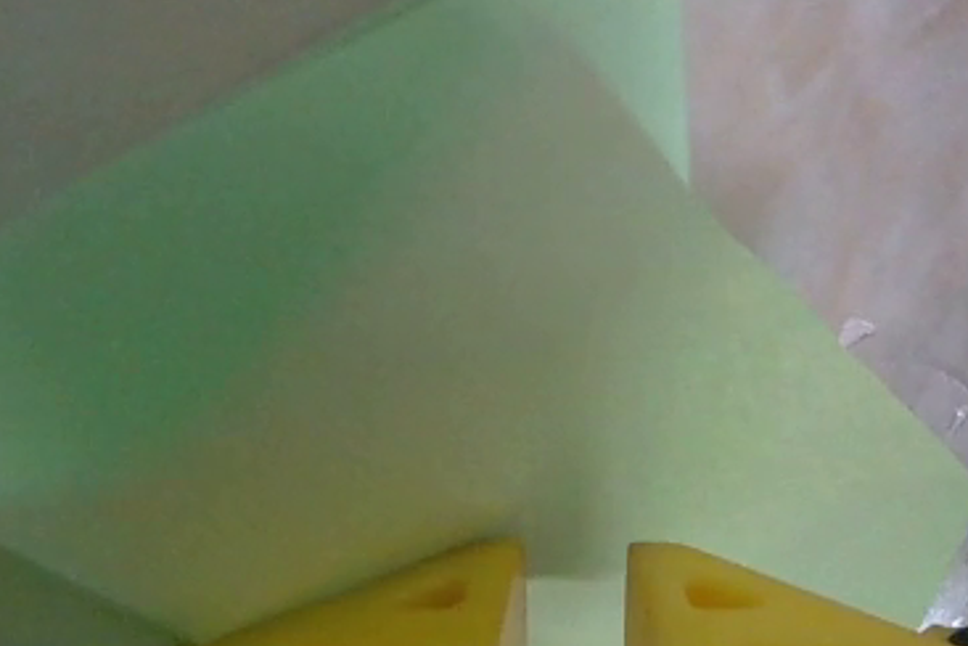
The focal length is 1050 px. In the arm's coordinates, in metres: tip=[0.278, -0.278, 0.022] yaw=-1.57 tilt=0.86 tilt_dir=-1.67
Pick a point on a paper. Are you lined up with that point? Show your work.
Paper: pixel (416, 303)
Going straight down, the gripper lands at: (525, 556)
Offset right in the image ≈ -0.010 m
Offset up in the image ≈ 0.034 m
Image right, in the arm's axes = (cos(yaw), sin(yaw)) = (cos(-1.57), sin(-1.57)) = (0.001, -1.000)
Image up, in the arm's axes = (-sin(yaw), cos(yaw)) = (1.000, 0.001)
Move = offset right · image right + offset up · image up = -0.010 · (0.001, -1.000) + 0.034 · (1.000, 0.001) = (0.034, 0.010) m
Goal = tip + move = (0.278, -0.278) + (0.034, 0.010) = (0.312, -0.268) m
Length of the move = √(0.034² + 0.010²) = 0.035 m
Lined up (within 0.02 m)? 0.035 ≥ 0.02, so no
